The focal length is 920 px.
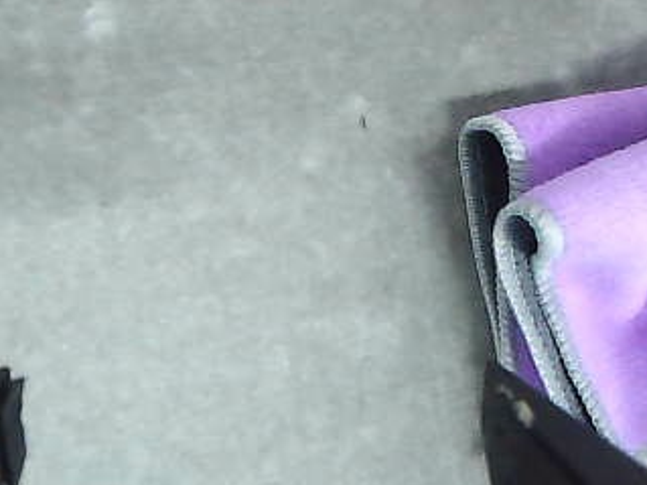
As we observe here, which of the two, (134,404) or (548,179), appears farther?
(548,179)

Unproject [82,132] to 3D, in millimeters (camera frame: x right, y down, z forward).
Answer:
(-63, -28, 235)

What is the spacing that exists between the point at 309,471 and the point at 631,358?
0.106 m

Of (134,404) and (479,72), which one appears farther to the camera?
(479,72)

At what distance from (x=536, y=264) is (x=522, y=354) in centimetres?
3.4

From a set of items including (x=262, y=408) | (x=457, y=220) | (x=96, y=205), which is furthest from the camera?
(x=457, y=220)

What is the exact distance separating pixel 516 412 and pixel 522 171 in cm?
15.6

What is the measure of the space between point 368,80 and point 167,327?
0.092 metres

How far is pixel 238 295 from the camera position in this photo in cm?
25.5

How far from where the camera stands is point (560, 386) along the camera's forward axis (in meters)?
0.271

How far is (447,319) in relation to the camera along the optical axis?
11.18 inches

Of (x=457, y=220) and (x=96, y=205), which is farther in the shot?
(x=457, y=220)

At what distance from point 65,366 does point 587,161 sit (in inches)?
6.31

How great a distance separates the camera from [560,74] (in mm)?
299

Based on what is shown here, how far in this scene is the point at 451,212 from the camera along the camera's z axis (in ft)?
0.930

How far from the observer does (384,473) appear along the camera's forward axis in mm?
277

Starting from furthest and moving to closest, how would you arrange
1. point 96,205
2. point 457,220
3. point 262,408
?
point 457,220 > point 262,408 > point 96,205

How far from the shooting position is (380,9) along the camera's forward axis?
0.888 feet

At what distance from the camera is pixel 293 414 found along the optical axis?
0.865 ft

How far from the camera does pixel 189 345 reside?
0.250m

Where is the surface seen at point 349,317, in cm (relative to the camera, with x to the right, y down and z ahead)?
(0.7, 2.2, 27.0)

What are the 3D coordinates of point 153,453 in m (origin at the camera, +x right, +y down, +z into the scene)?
(-0.045, 0.056, 0.247)

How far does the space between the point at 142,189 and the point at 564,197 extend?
0.366 ft
